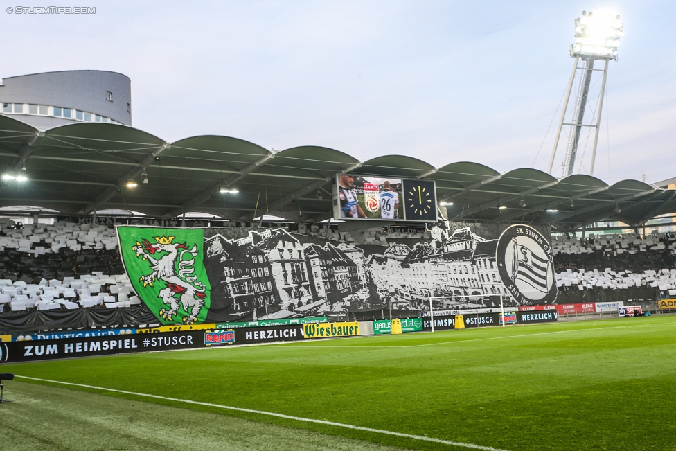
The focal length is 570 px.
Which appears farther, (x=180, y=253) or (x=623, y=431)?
(x=180, y=253)

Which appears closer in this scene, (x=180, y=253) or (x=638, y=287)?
(x=180, y=253)

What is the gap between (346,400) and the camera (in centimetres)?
852

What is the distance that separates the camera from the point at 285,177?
115 feet

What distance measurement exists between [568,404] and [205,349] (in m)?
20.0

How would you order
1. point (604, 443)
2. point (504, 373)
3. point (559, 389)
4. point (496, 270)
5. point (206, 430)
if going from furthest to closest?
1. point (496, 270)
2. point (504, 373)
3. point (559, 389)
4. point (206, 430)
5. point (604, 443)

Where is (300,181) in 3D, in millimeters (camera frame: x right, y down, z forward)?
(-2354, -2772, 36281)

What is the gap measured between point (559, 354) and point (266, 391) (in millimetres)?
7486

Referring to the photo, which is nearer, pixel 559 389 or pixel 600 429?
pixel 600 429

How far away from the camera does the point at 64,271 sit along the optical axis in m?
32.7

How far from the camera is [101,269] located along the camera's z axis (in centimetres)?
3384

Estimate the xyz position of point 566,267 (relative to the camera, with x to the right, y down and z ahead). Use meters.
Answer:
(19.67, 3.57, 49.06)

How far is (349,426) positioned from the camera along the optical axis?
21.5 ft

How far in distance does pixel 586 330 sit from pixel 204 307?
19.9 metres

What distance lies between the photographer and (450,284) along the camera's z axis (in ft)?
133

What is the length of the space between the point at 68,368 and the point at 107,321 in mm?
11575

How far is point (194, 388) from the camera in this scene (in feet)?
36.0

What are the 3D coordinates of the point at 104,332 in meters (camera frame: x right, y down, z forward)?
(-11.51, 5.29, 28.12)

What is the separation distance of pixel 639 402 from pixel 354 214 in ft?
91.4

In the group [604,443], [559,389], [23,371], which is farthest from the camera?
[23,371]

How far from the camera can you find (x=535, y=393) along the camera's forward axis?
806 cm

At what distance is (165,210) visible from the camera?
40.7m

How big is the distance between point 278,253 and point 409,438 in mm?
30295
